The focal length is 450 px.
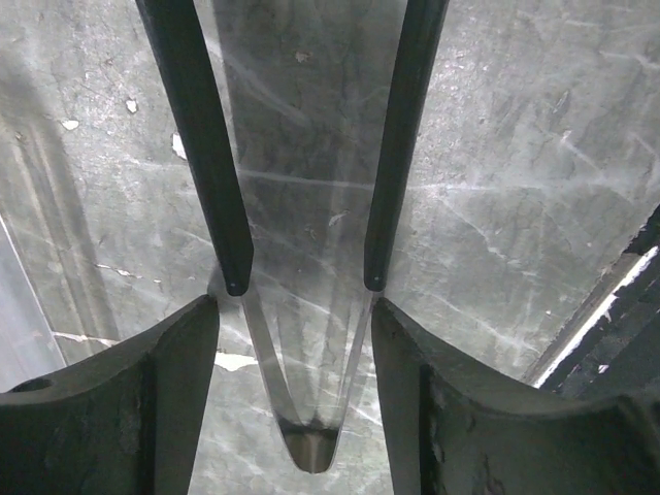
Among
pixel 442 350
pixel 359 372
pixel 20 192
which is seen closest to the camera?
pixel 442 350

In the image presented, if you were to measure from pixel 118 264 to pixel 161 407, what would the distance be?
68mm

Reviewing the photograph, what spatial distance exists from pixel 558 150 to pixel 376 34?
5.7 cm

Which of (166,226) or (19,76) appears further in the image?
(166,226)

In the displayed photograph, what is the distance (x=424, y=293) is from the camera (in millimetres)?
148

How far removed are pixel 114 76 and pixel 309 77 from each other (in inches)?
1.83

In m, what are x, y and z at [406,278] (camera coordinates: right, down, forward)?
(0.025, 0.010, 0.145)

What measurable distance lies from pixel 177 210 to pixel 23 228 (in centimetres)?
4.9

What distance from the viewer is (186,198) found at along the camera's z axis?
124 mm

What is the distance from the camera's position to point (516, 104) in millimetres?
111

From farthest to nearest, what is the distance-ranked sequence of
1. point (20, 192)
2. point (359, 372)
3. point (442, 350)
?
point (359, 372) → point (20, 192) → point (442, 350)

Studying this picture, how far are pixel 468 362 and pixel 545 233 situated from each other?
6.3 cm

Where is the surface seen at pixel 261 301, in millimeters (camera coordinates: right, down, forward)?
(-23, 18, 149)

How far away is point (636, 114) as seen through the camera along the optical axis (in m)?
0.113

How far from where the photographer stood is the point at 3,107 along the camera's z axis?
0.107 meters

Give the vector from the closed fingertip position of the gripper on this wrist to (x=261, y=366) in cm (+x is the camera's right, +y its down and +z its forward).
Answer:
(-1.4, 2.7, 2.1)

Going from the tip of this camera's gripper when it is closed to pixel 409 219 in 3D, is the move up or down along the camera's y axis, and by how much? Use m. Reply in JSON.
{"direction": "up", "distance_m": 0.027}

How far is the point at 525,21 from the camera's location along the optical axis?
99 millimetres

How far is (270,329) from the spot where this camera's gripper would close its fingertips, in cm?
1.6

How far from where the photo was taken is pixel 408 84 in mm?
104

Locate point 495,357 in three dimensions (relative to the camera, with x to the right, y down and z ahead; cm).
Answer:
(6.2, 4.1, 16.9)

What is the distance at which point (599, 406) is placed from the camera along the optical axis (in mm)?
35

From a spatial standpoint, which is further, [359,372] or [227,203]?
[359,372]

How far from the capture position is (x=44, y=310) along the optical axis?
150 millimetres

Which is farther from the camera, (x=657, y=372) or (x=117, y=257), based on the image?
(x=657, y=372)

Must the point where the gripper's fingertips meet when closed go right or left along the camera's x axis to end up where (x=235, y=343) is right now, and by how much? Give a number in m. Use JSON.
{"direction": "left", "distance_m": 0.022}

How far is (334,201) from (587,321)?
4.00 inches
